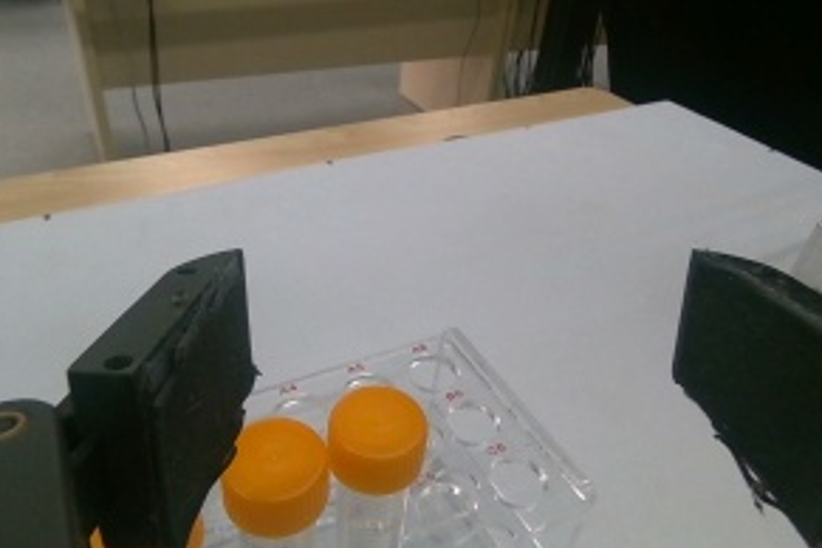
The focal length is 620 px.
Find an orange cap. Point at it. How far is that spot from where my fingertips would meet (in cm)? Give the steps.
Where the fingertips would meet: pixel (455, 290), depth ≈ 11.2 cm
Orange cap: pixel (377, 419), depth ≈ 12.8 cm
Forward = object depth - fingertip depth = 12.8 - 11.2 = 1.6 cm
Right of the fingertips ≈ -1.5 cm
Down from the fingertips ≈ 2.7 cm
Distance = √(forward² + right² + down²) = √(1.6² + (-1.5)² + 2.7²) = 3.5 cm
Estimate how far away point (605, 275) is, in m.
0.389
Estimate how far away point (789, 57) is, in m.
1.100
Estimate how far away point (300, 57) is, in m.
1.607
